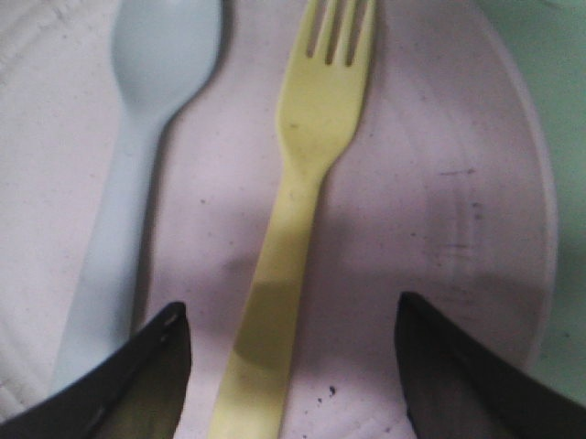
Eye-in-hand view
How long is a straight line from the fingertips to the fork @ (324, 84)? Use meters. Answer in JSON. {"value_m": 0.072}
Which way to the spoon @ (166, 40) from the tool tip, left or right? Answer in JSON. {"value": "left"}
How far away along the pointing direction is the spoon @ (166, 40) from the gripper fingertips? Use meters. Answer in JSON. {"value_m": 0.044}
